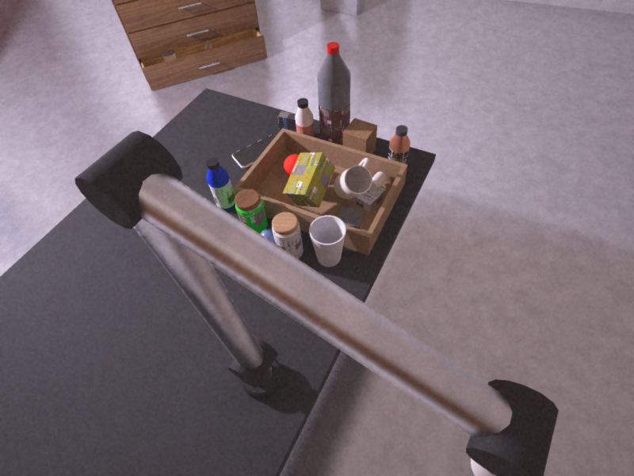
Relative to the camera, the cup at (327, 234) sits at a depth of 96.4 cm.
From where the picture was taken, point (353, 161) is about 112.1 cm away.
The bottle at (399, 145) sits 104.9 cm from the camera.
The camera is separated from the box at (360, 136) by 110.5 cm.
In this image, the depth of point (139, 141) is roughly 36.6 cm.
